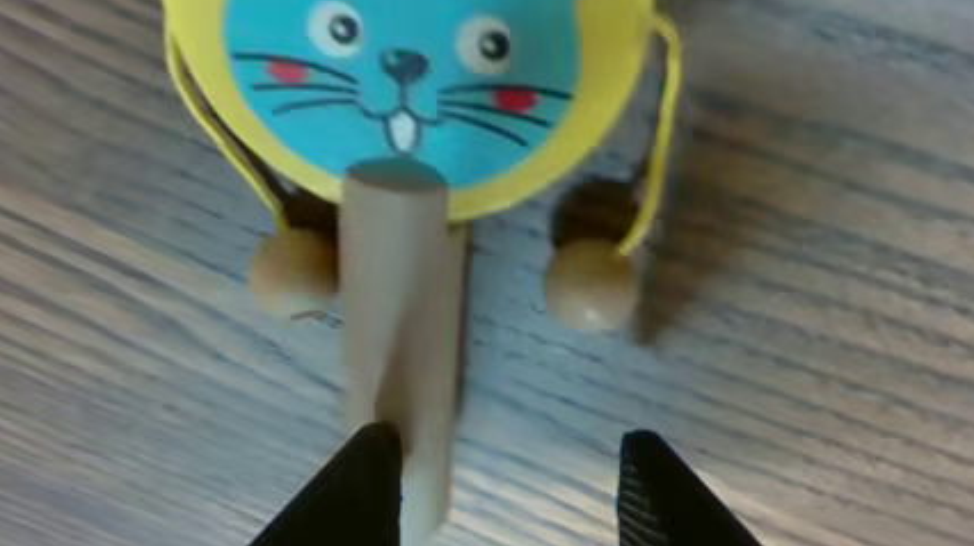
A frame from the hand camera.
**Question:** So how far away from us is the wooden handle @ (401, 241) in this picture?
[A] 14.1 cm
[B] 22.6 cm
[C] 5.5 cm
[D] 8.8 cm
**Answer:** [D]

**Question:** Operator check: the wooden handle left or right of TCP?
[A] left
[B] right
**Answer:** [A]

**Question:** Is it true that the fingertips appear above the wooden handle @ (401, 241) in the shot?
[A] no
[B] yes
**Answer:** [A]

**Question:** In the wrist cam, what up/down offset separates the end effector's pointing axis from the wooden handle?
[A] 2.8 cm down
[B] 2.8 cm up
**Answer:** [B]

